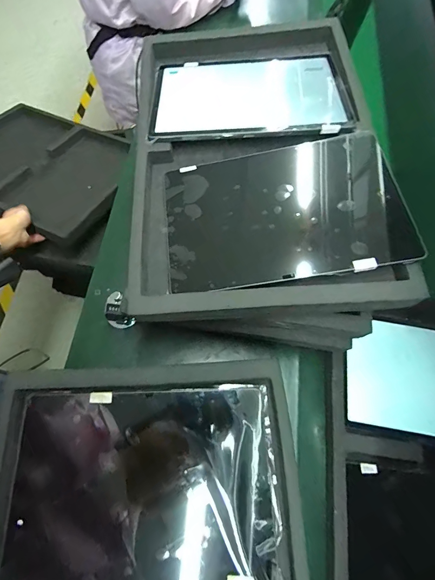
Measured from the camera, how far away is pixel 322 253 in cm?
33.4

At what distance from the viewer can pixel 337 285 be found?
32.4cm

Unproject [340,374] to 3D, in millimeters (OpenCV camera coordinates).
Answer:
(175, 116, 488)

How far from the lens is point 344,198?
351 millimetres

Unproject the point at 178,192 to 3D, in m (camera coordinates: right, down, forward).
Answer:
(-0.048, -0.120, 0.379)

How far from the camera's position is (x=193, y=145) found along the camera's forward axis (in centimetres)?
38.7

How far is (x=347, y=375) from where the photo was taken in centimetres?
49.6

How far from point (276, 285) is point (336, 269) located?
62 millimetres

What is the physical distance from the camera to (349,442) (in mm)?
454

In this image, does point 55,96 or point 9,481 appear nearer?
point 9,481

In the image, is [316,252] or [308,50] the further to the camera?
[308,50]

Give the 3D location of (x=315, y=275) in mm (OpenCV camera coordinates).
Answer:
(97, -17, 327)

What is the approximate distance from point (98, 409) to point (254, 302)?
17.49 inches

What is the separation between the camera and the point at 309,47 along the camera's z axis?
45.2 centimetres

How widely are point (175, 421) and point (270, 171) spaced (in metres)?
0.570

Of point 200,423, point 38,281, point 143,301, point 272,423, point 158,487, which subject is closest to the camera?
point 143,301

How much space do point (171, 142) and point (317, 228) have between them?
20.7cm

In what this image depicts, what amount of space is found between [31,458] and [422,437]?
0.555 metres

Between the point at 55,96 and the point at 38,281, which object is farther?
the point at 55,96

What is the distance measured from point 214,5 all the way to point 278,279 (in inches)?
32.72

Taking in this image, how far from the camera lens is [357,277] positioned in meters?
0.326

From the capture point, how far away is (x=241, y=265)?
34.3cm

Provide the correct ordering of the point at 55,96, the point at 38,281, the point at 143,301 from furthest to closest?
the point at 55,96 > the point at 38,281 > the point at 143,301
